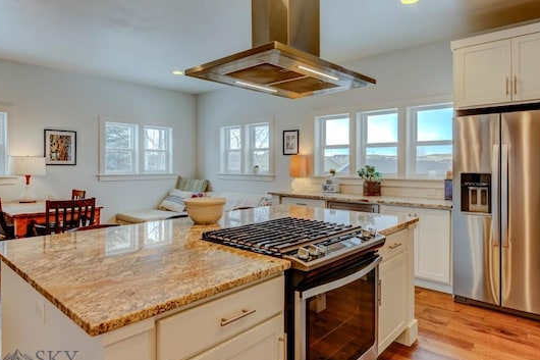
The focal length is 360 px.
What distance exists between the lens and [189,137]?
6.91 m

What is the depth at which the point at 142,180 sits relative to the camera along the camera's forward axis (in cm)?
626

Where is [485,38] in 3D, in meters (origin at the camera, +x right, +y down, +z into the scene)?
(1.91, -1.26, 3.07)

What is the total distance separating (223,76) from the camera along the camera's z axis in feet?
6.62

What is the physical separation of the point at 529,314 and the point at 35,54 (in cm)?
595

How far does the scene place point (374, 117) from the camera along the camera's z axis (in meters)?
4.58

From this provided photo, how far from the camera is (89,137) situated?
5597 mm

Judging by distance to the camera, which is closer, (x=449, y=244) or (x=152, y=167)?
(x=449, y=244)

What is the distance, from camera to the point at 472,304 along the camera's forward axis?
321cm

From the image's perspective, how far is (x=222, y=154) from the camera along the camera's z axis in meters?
6.56

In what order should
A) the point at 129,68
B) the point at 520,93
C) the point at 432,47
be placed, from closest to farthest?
the point at 520,93, the point at 432,47, the point at 129,68

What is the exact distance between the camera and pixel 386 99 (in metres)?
4.32

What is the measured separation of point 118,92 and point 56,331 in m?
5.35

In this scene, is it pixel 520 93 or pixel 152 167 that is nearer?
pixel 520 93

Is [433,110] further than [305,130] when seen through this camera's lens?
No

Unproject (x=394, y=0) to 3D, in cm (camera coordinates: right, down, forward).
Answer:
(106, -152, 294)

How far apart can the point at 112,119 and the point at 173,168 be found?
1.41 meters

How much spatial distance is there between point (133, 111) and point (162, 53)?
6.43 feet

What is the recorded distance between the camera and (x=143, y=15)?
334cm

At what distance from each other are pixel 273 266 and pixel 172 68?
4.45m

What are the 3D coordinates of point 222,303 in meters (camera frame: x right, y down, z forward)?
(-0.16, 0.41, 1.20)

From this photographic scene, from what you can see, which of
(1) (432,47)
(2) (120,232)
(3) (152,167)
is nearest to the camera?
(2) (120,232)

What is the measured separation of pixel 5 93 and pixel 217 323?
5158 mm
